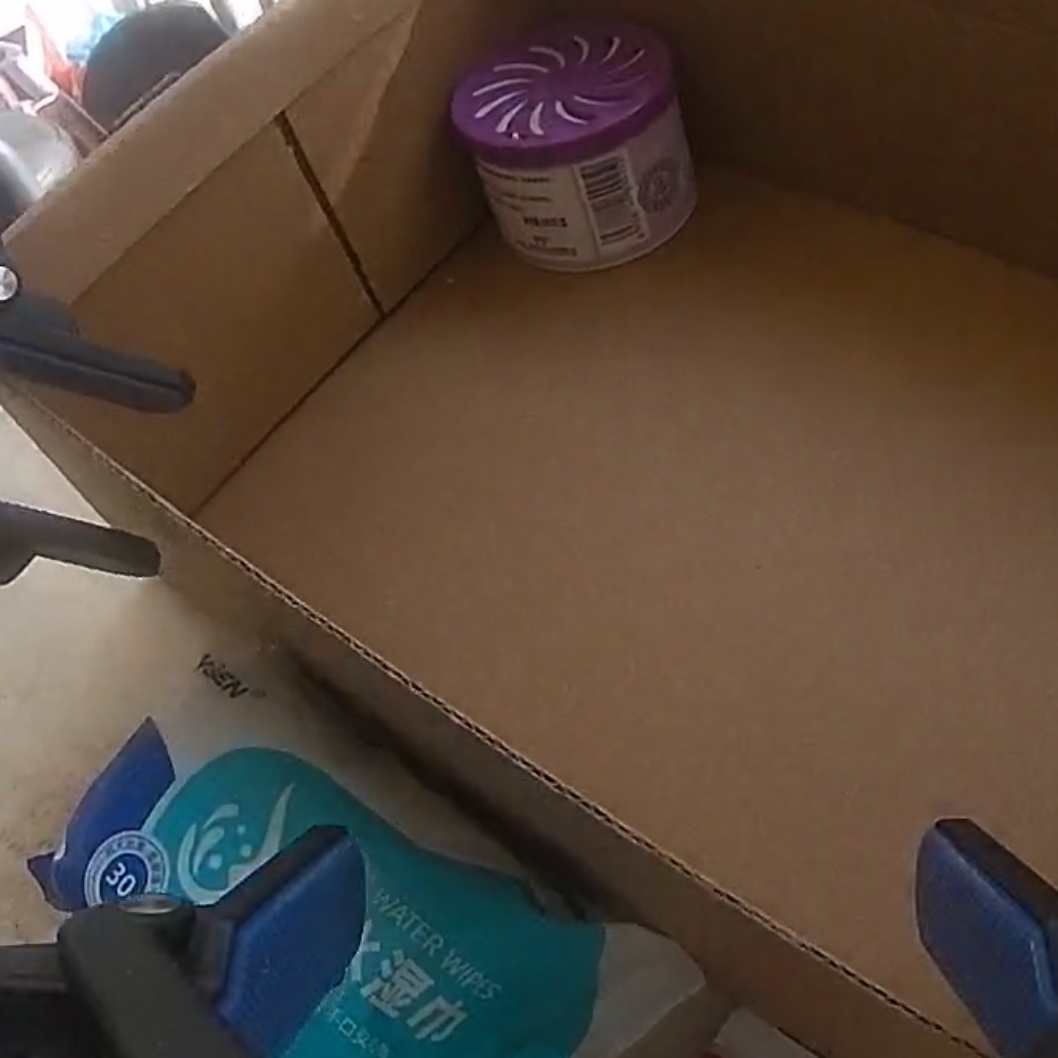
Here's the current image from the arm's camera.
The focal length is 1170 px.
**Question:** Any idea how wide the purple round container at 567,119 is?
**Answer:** 6.7 cm

